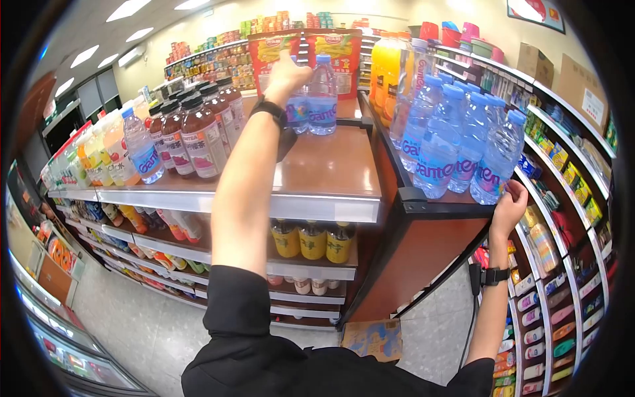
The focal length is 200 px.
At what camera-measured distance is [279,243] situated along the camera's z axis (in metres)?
0.49

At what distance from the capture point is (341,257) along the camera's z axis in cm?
50.2

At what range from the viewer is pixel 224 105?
14.09 inches

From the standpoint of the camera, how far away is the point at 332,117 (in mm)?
439

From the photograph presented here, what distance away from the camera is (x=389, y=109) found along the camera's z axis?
0.46 meters

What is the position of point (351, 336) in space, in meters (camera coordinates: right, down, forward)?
(0.191, 0.702, 0.897)

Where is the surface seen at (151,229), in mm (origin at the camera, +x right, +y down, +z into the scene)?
(-680, 108, 634)

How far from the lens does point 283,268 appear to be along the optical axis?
53.8 centimetres

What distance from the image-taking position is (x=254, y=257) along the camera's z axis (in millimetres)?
222

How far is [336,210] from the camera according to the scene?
1.097ft

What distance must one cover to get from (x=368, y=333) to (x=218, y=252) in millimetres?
1028

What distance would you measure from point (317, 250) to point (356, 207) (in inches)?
8.39

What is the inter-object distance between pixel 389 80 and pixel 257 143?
0.39 metres

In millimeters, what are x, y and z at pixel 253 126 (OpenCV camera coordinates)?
(-87, -109, 262)

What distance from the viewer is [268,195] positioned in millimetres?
267
